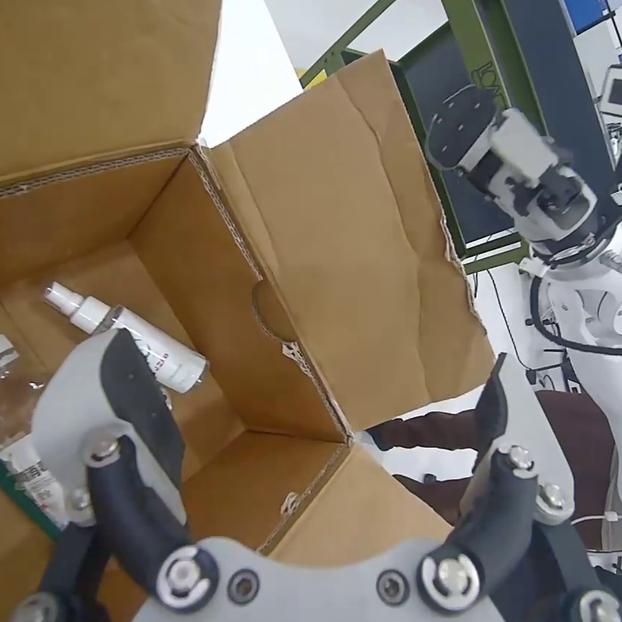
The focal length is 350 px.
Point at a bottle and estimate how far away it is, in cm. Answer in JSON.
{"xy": [176, 364], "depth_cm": 31.1}
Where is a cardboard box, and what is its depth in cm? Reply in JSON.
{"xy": [38, 86], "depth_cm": 13.1}
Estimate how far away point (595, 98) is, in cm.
96.5
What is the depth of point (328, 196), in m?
0.226
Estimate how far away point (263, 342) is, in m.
0.283
